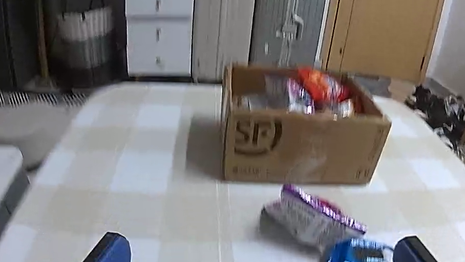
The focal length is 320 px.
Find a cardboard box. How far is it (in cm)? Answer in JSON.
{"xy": [268, 145], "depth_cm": 43.0}
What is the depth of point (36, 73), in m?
1.891
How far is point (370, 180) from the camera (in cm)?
46.9
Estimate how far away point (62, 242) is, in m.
0.310
